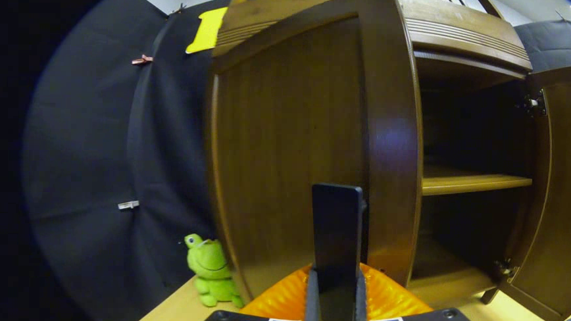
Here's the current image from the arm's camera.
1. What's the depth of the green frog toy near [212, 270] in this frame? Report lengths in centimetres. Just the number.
42.5
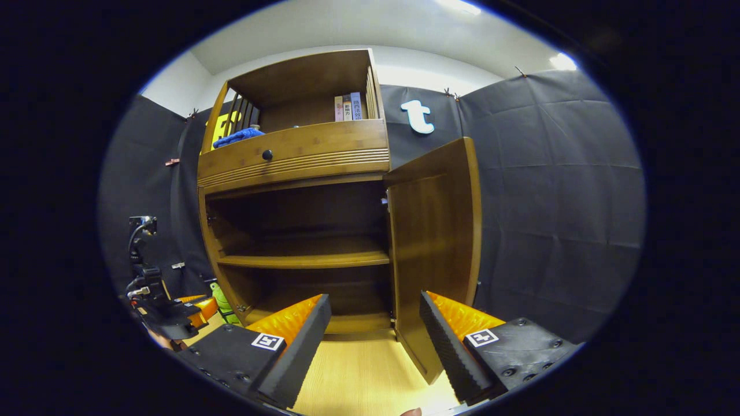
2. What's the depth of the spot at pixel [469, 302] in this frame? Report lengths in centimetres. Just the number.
14.3
